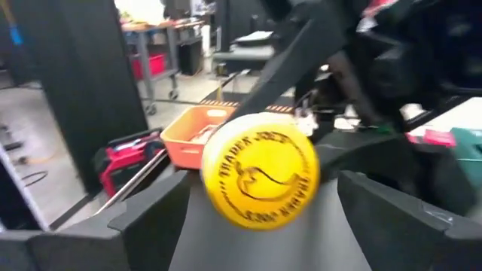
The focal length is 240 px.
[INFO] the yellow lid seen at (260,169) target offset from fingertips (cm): left 0.3 / up 1.1 / back 1.2
